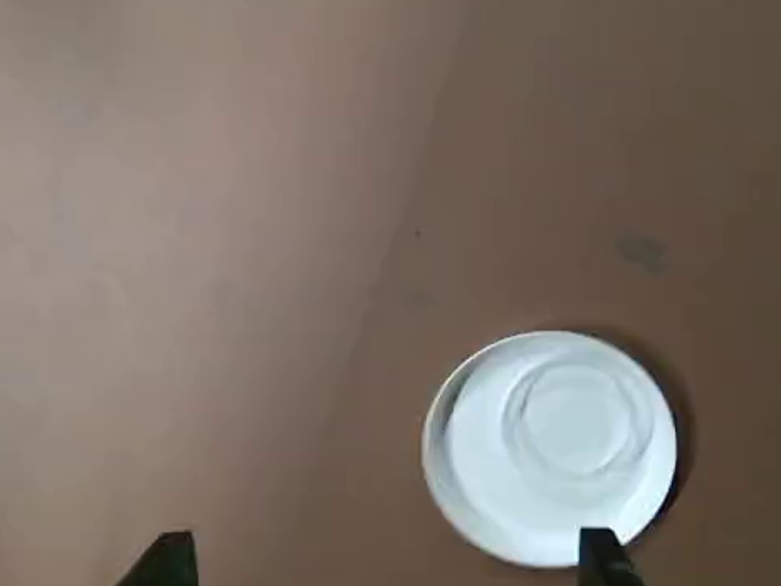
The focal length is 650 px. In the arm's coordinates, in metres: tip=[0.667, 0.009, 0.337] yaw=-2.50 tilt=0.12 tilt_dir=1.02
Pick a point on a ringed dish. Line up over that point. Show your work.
Ringed dish: pixel (550, 445)
Where the gripper would land: (469, 308)
Gap right in the picture ≈ 0.061 m
Gap up in the picture ≈ -0.105 m
Picture right, in the arm's axes = (cos(yaw), sin(yaw)) = (cos(-2.50), sin(-2.50)) = (-0.801, -0.598)
Picture up, in the arm's axes = (-sin(yaw), cos(yaw)) = (0.598, -0.801)
Move = gap right × picture right + gap up × picture up = 0.061 × (-0.801, -0.598) + (-0.105) × (0.598, -0.801) = (-0.112, 0.048) m
New position = tip + move = (0.667, 0.009) + (-0.112, 0.048) = (0.555, 0.057) m
Distance to move = √((-0.112)² + 0.048²) = 0.122 m
Lined up before moving (within 0.02 m)? 0.122 ≥ 0.02, so no
